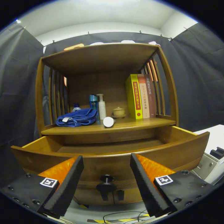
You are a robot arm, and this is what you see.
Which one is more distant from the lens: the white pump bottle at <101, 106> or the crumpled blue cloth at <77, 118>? the white pump bottle
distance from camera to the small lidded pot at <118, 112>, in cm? 64.4 cm
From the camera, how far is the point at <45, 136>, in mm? 354 mm
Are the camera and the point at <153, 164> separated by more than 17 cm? no
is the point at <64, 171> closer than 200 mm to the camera yes
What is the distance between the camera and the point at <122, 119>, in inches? 23.3 in
